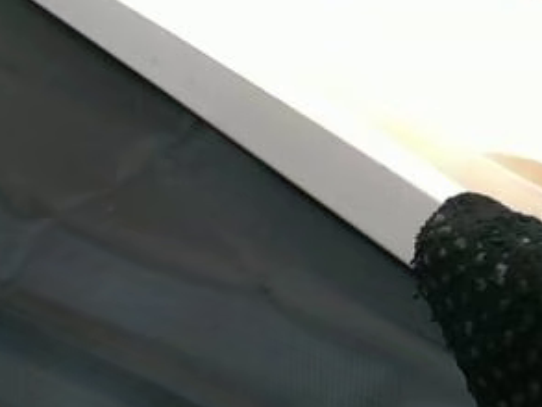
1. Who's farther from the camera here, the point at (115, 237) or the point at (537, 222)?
The point at (115, 237) is further.
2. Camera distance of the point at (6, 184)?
Around 11.9 inches.
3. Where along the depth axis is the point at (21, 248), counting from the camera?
Roughly 10.5 inches.
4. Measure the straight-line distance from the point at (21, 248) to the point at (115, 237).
They're about 1.5 inches apart.
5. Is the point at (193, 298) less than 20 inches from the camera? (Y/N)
Y
